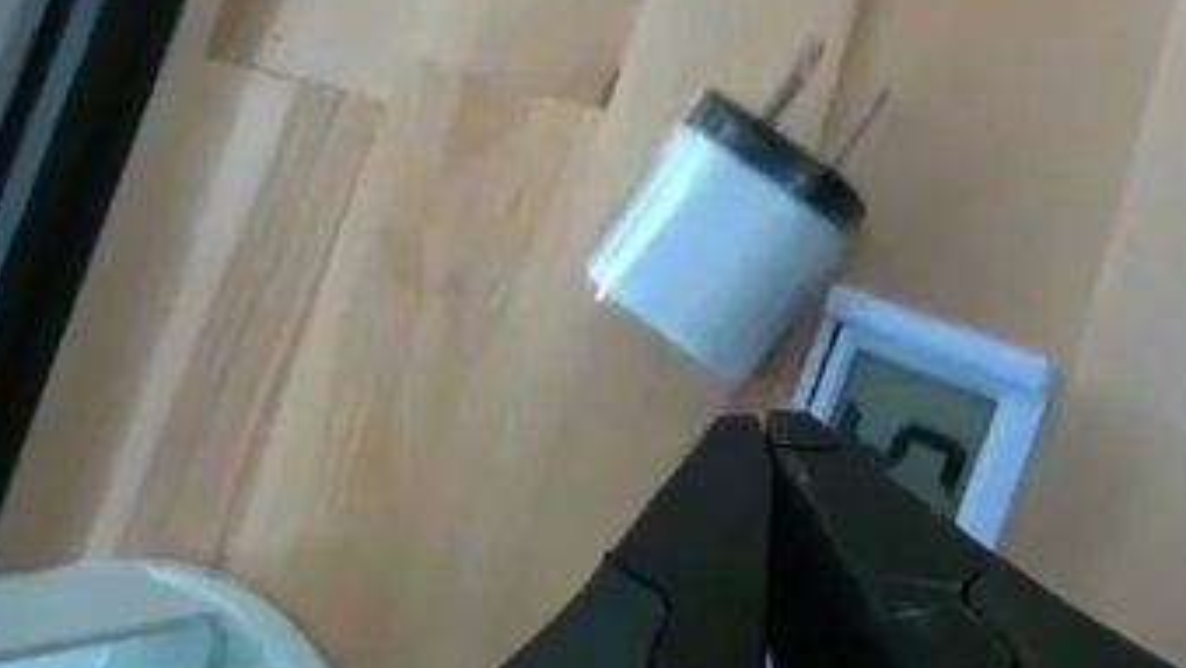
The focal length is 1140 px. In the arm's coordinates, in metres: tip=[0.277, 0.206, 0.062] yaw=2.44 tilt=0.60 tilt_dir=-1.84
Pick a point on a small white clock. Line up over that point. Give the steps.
Small white clock: pixel (918, 386)
Going straight down, the gripper lands at: (856, 463)
Offset right in the image ≈ 0.011 m
Offset up in the image ≈ 0.012 m
Image right, in the arm's axes = (cos(yaw), sin(yaw)) = (cos(2.44), sin(2.44)) = (-0.764, 0.645)
Image up, in the arm's axes = (-sin(yaw), cos(yaw)) = (-0.645, -0.764)
Move = offset right * image right + offset up * image up = 0.011 * (-0.764, 0.645) + 0.012 * (-0.645, -0.764) = (-0.016, -0.002) m
Goal = tip + move = (0.277, 0.206) + (-0.016, -0.002) = (0.261, 0.204) m
Length of the move = sqrt((-0.016)^2 + (-0.002)^2) = 0.016 m
Lined up already (within 0.02 m)? 0.016 < 0.02, so yes
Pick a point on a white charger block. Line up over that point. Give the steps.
White charger block: pixel (725, 243)
Going straight down, the gripper lands at: (856, 463)
Offset right in the image ≈ -0.014 m
Offset up in the image ≈ 0.031 m
Image right, in the arm's axes = (cos(yaw), sin(yaw)) = (cos(2.44), sin(2.44)) = (-0.764, 0.645)
Image up, in the arm's axes = (-sin(yaw), cos(yaw)) = (-0.645, -0.764)
Move = offset right * image right + offset up * image up = -0.014 * (-0.764, 0.645) + 0.031 * (-0.645, -0.764) = (-0.009, -0.033) m
Goal = tip + move = (0.277, 0.206) + (-0.009, -0.033) = (0.268, 0.173) m
Length of the move = sqrt((-0.009)^2 + (-0.033)^2) = 0.034 m
Lined up already (within 0.02 m)? 0.034 >= 0.02, so no
